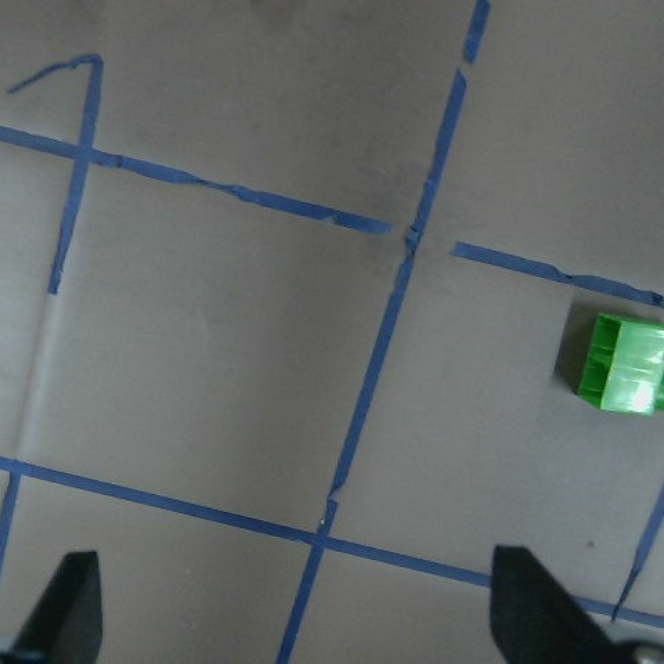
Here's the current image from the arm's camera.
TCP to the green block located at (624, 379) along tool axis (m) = 0.279
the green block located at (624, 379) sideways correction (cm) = right 24.5
